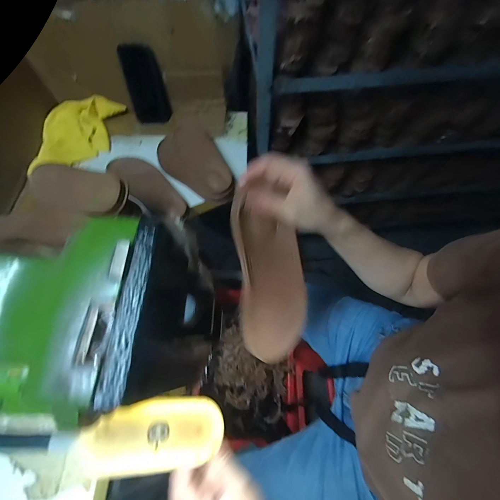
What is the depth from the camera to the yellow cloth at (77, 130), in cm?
62.1
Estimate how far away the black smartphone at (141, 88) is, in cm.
61.1
